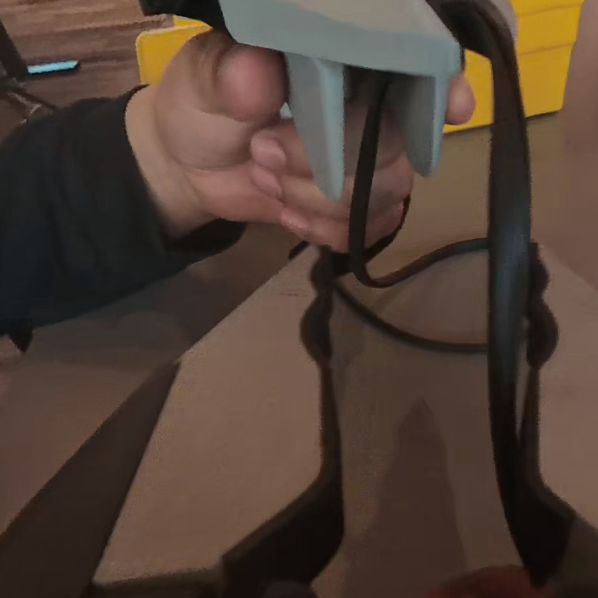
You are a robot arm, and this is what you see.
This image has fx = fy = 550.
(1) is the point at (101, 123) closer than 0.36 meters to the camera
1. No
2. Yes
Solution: 2
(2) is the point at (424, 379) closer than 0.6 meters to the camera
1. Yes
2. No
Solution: 1
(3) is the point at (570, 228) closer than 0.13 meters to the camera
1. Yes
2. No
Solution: 2
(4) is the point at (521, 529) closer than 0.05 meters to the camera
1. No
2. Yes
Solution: 1
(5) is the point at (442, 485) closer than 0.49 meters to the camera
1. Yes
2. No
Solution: 1
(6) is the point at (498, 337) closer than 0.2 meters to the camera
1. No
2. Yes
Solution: 2
